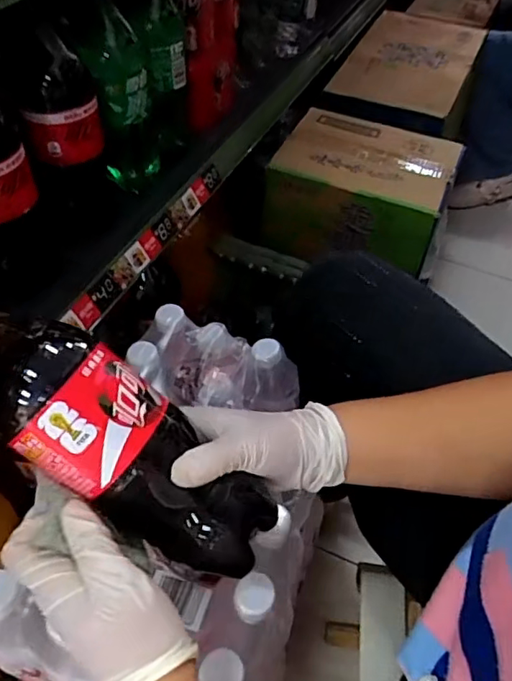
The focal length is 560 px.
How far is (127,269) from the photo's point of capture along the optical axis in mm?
663

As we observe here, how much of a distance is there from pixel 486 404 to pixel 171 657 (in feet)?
0.898

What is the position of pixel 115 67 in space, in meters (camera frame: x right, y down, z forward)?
(-0.153, -0.297, 0.599)

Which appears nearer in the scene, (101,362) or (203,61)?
(101,362)

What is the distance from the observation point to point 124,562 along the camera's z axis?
1.016ft

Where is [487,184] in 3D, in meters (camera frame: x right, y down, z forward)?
(0.646, -0.437, 1.535)

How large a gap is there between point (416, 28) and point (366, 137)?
17.08 inches

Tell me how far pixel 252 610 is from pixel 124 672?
0.161m

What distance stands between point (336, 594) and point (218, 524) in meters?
0.606

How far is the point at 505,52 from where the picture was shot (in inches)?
46.65

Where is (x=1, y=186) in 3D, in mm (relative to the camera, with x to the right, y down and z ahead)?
(-221, -135, 488)

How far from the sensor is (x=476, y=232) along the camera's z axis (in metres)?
1.473

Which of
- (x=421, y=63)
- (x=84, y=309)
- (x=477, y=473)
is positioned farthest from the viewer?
(x=421, y=63)

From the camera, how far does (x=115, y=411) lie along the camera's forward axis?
0.334 metres

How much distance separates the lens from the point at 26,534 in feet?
1.086

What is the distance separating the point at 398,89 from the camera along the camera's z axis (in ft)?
3.509

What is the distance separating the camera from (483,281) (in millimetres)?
1379

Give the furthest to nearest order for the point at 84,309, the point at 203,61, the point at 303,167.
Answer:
the point at 303,167
the point at 203,61
the point at 84,309

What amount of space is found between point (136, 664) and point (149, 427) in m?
0.122

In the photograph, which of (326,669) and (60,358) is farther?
(326,669)

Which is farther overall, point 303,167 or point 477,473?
point 303,167

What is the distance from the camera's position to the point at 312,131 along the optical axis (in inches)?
36.75

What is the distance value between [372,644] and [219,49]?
775 mm
